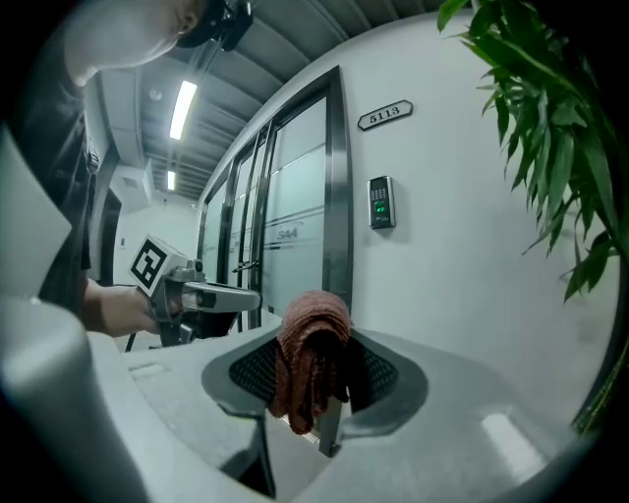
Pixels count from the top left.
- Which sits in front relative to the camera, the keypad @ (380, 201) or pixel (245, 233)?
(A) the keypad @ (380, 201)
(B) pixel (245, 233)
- A
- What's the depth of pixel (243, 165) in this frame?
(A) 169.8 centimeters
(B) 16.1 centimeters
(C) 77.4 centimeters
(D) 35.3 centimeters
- A
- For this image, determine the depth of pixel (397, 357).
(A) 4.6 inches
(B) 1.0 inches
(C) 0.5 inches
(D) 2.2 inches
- D
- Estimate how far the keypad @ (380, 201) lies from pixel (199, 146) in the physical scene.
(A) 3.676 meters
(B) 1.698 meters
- A
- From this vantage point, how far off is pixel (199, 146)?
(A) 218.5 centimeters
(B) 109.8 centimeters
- A
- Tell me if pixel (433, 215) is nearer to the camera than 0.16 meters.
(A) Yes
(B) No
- B
